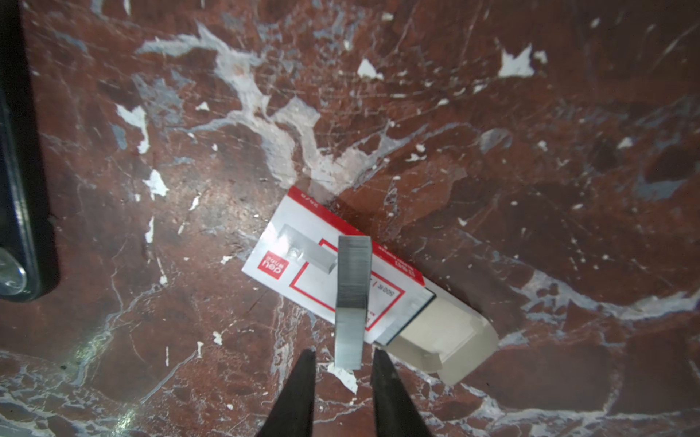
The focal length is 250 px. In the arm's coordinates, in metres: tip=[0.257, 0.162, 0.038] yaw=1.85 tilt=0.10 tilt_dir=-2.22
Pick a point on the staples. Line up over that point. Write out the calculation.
Staples: pixel (350, 299)
Going straight down, the gripper lands at: (339, 344)
Gap right in the image ≈ 0.004 m
Gap up in the image ≈ 0.020 m
Image right, in the arm's axes = (cos(yaw), sin(yaw)) = (cos(1.85), sin(1.85)) = (-0.276, 0.961)
Image up, in the arm's axes = (-sin(yaw), cos(yaw)) = (-0.961, -0.276)
Move = gap right × image right + gap up × image up = 0.004 × (-0.276, 0.961) + 0.020 × (-0.961, -0.276) = (-0.020, -0.002) m
New position = tip + move = (0.257, 0.162) + (-0.020, -0.002) = (0.237, 0.160) m
Distance to move = √((-0.020)² + (-0.002)²) = 0.02010 m
Lined up already (within 0.02 m)? 0.02010 ≥ 0.02, so no
